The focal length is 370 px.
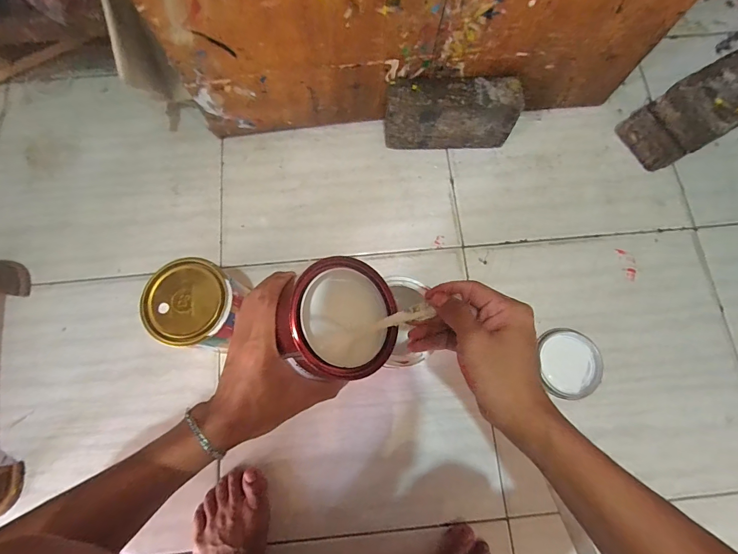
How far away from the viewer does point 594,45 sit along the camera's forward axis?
549 millimetres

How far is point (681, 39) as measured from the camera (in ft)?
2.41

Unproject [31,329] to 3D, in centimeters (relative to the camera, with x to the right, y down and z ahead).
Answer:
(-51.9, 8.1, 56.9)

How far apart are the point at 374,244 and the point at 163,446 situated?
419 millimetres

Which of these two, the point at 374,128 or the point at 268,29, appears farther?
the point at 374,128

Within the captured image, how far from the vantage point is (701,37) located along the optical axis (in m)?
0.73

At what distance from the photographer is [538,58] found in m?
0.56

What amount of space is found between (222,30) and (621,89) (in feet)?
2.29

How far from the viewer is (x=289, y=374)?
331mm

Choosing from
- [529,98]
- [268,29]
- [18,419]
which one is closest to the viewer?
[268,29]

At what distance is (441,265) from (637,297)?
0.32 metres

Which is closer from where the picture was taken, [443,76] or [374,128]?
[443,76]

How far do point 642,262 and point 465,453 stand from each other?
16.55 inches

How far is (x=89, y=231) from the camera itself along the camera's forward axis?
2.034 feet

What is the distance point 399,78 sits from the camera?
0.57 metres

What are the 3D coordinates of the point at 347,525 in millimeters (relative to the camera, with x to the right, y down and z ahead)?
(-30, 349, 520)

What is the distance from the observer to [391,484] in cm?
53.1

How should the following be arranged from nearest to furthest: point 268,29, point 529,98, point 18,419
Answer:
point 268,29, point 18,419, point 529,98

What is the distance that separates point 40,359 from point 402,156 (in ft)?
2.16

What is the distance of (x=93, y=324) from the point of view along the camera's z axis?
0.58 metres

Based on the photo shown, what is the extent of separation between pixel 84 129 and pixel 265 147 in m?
0.34

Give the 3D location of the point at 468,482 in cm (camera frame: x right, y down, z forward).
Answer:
(14.2, 29.4, 52.9)

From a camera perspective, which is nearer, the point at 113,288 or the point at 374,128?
the point at 113,288
